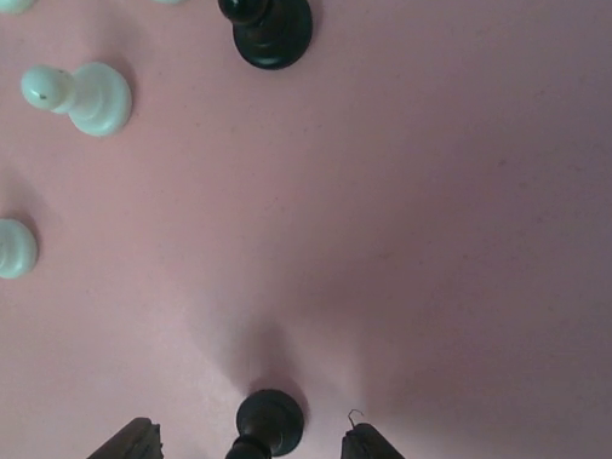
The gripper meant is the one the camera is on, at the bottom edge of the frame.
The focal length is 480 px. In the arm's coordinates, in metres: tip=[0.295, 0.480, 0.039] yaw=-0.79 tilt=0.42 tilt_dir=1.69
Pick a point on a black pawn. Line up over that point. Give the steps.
Black pawn: at (269, 418)
Where the gripper would land: (255, 447)
Gap right in the picture ≈ -0.001 m
Gap up in the picture ≈ 0.001 m
Picture right, in the arm's axes = (cos(yaw), sin(yaw)) = (cos(-0.79), sin(-0.79)) = (0.704, -0.710)
Picture up, in the arm's axes = (-sin(yaw), cos(yaw)) = (0.710, 0.704)
Move = gap right × picture right + gap up × picture up = -0.001 × (0.704, -0.710) + 0.001 × (0.710, 0.704) = (0.000, 0.001) m
Target = tip + move = (0.295, 0.480) + (0.000, 0.001) = (0.295, 0.481) m
Distance to move = √(0.000² + 0.001²) = 0.001 m
Lined up before the move (within 0.02 m)? 0.001 < 0.02, so yes
